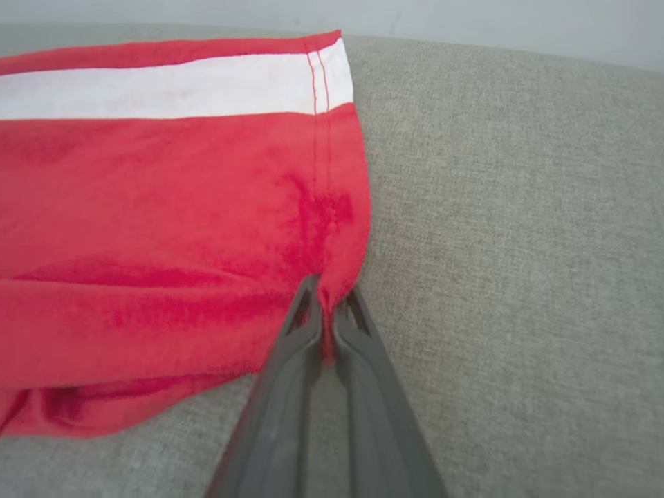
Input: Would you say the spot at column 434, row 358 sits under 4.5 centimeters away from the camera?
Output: no
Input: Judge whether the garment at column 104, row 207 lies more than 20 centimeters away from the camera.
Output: no
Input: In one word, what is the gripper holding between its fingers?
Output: Fabric
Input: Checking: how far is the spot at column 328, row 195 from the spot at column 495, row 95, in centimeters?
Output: 10.2
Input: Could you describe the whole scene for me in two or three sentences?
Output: A gripper with two dark fingers is pinching the edge of a piece of red and white cloth. The cloth extends off the left side of the view, with folds near its lower edge. It lies over a plain grayish surface, with a paler area beyond it at the top.
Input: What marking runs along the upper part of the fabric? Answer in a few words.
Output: A white stripe
